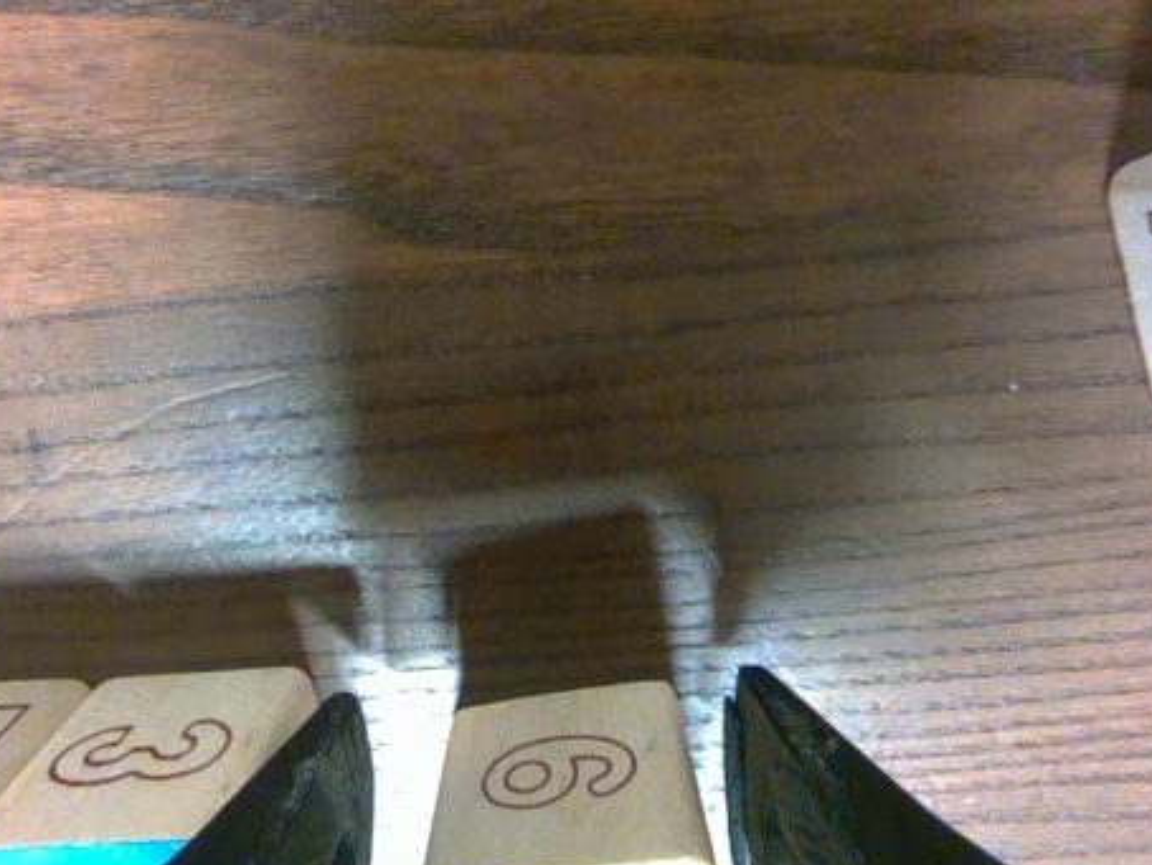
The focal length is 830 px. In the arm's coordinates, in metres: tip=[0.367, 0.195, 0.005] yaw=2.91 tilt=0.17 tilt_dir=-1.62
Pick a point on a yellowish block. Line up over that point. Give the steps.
Yellowish block: pixel (562, 787)
Where the gripper would land: (526, 755)
Offset right in the picture ≈ 0.004 m
Offset up in the picture ≈ 0.000 m
Picture right, in the arm's axes = (cos(yaw), sin(yaw)) = (cos(2.91), sin(2.91)) = (-0.973, 0.230)
Picture up, in the arm's axes = (-sin(yaw), cos(yaw)) = (-0.230, -0.973)
Move = offset right * picture right + offset up * picture up = 0.004 * (-0.973, 0.230) + 0.000 * (-0.230, -0.973) = (-0.004, 0.001) m
Goal = tip + move = (0.367, 0.195) + (-0.004, 0.001) = (0.363, 0.196) m
Length of the move = sqrt((-0.004)^2 + 0.001^2) = 0.004 m
Lined up already (within 0.02 m)? 0.004 < 0.02, so yes
